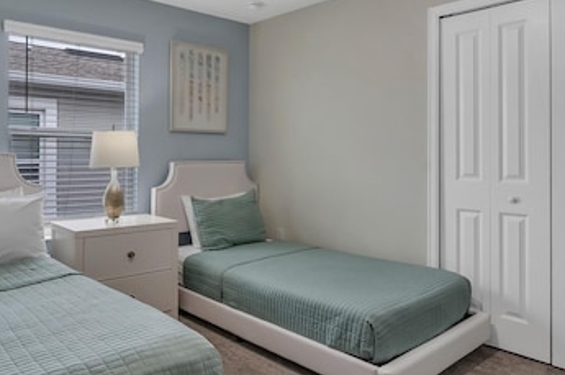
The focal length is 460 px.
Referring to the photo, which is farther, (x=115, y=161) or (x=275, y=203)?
(x=275, y=203)

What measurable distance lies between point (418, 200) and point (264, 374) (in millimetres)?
1501

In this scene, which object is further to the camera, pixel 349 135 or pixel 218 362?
pixel 349 135

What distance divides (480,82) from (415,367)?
1672mm

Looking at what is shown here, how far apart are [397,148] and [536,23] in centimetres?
105

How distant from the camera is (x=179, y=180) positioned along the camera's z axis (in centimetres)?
352

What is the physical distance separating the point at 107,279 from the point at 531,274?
2.40 meters

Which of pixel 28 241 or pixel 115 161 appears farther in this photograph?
pixel 115 161

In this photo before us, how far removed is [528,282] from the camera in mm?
2764

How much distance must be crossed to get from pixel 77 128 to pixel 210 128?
1130mm

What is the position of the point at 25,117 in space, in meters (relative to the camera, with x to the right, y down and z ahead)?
(-1.70, -0.46, 2.79)

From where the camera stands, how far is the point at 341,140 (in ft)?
11.5

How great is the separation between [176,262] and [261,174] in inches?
55.1

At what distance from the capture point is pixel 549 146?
2.64 metres

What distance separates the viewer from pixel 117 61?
128 inches

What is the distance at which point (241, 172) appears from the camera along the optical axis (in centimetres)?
402

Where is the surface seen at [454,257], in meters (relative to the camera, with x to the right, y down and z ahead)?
(1.04, 0.43, 3.03)

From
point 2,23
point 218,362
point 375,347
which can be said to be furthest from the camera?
point 2,23

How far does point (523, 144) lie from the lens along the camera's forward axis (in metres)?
2.73

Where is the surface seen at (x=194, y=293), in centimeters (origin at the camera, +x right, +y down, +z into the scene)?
(-60, 70, 302)

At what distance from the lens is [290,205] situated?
389 centimetres

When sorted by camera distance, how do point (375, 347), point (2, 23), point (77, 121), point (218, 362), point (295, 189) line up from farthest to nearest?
point (295, 189), point (77, 121), point (2, 23), point (375, 347), point (218, 362)

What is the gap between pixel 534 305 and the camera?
9.00ft
